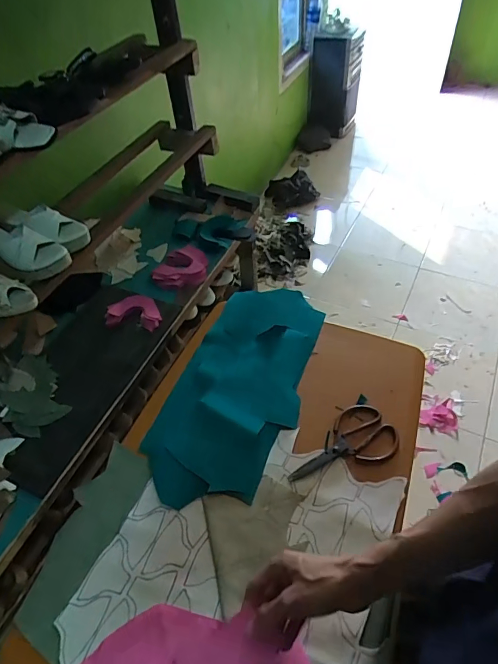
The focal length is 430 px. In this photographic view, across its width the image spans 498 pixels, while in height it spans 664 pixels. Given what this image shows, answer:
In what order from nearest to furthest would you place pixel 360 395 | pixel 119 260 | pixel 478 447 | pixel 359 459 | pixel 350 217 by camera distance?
1. pixel 359 459
2. pixel 360 395
3. pixel 119 260
4. pixel 478 447
5. pixel 350 217

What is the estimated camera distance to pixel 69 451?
100.3 cm

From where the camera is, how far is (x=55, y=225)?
2.943ft

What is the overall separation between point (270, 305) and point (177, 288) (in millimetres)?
362

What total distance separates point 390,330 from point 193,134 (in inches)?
42.02

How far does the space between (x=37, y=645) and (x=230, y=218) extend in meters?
1.120

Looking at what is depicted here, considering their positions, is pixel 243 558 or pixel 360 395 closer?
pixel 243 558

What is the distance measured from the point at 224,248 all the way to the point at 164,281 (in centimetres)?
21.1

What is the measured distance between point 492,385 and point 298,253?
3.312 ft

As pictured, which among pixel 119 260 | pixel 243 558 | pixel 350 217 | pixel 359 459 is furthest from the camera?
pixel 350 217

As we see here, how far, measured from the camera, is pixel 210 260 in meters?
1.306

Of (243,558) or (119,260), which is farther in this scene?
(119,260)

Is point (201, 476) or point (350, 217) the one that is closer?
point (201, 476)

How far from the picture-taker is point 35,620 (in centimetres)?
60.4

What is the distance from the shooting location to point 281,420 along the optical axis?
2.547 ft

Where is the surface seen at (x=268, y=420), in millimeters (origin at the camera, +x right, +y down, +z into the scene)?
(35, 159, 775)

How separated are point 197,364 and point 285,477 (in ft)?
0.915

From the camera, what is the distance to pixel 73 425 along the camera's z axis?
1.013 meters

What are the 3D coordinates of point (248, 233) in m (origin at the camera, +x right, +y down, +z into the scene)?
(-0.003, -0.311, 1.369)

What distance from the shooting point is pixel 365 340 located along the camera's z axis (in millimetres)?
877

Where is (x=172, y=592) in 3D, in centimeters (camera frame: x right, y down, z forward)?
(-10.9, 37.1, 61.4)

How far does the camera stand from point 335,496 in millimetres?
680

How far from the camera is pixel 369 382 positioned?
81.2 cm
